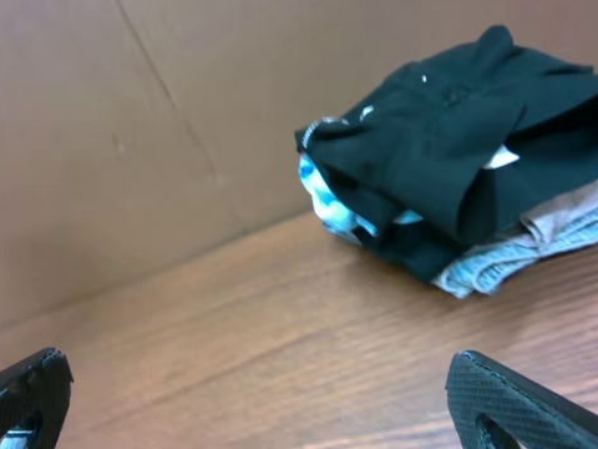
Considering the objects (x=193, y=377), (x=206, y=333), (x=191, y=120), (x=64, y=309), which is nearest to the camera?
(x=193, y=377)

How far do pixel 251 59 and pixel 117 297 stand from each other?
0.44 m

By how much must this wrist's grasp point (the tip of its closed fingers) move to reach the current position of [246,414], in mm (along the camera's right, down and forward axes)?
(-39, 139, 271)

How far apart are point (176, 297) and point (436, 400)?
1.292ft

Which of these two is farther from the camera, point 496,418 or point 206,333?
point 206,333

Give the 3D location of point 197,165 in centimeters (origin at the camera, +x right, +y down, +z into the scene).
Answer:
(-15.1, -8.8, 58.7)

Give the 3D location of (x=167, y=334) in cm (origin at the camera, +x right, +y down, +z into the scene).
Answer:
(-17.2, 14.4, 51.5)

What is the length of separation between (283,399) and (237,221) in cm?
33.9

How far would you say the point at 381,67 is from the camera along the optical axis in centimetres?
54.4

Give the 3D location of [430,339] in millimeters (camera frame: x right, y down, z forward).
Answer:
(112, 99, 361)

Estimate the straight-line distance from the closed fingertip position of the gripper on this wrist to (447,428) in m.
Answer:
0.25

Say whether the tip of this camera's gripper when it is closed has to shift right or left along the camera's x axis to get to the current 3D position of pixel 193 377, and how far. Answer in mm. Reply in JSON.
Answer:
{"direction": "left", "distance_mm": 105}

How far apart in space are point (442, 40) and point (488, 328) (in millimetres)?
372

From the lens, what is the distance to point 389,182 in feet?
1.05

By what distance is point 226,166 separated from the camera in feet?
1.95

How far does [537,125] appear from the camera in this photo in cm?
31.0

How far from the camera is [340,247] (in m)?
0.53

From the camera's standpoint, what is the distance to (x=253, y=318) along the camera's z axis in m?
0.48

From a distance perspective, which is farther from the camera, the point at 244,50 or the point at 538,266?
the point at 244,50

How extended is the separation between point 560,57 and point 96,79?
609mm

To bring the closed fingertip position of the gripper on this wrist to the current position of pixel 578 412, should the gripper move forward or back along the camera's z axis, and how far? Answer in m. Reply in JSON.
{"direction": "back", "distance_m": 0.026}

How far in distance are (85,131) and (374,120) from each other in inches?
15.88

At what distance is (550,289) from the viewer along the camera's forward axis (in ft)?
1.18

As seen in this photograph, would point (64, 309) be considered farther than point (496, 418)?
Yes

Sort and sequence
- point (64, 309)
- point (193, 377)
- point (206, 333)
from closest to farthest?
point (193, 377) < point (206, 333) < point (64, 309)

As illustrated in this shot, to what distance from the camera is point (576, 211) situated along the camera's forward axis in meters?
0.35

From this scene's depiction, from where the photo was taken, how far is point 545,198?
298mm
